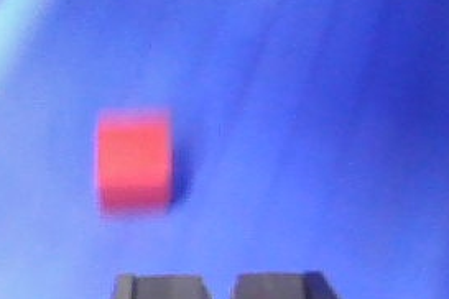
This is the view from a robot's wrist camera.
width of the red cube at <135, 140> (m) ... 0.04
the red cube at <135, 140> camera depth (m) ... 0.39
